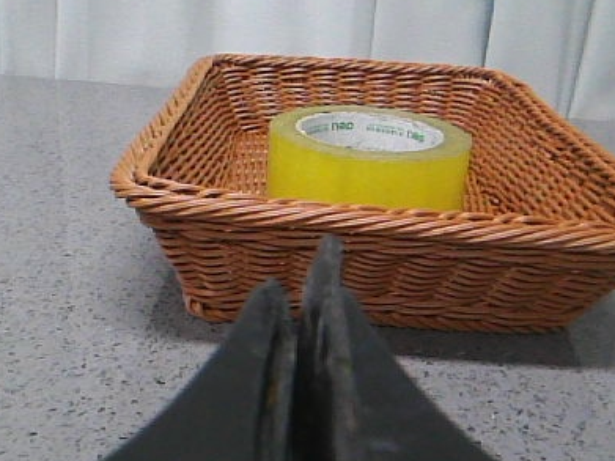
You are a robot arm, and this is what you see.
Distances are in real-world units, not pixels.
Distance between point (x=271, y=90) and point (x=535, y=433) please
Approximately 14.9 in

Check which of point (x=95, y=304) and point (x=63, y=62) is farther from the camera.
Point (x=63, y=62)

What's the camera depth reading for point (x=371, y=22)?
Approximately 29.6 in

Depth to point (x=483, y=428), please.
Approximately 11.4 in

